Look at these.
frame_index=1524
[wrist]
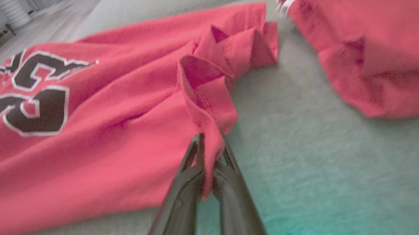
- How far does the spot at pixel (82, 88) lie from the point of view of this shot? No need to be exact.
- Around 6in.
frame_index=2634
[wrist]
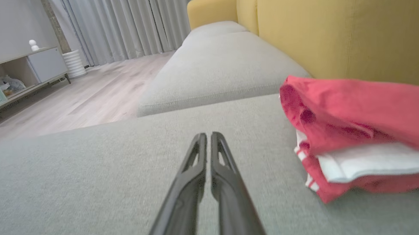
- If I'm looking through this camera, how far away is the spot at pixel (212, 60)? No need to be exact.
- Somewhere near 31in.
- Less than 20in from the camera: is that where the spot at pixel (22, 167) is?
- yes
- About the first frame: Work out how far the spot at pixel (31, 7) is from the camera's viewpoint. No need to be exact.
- The spot at pixel (31, 7) sits about 119in away.
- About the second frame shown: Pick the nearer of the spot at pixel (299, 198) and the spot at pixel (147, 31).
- The spot at pixel (299, 198) is in front.
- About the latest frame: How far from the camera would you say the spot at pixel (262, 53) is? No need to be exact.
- 32in from the camera.
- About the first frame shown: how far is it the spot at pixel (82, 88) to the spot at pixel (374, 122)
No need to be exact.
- Estimated: 7in.
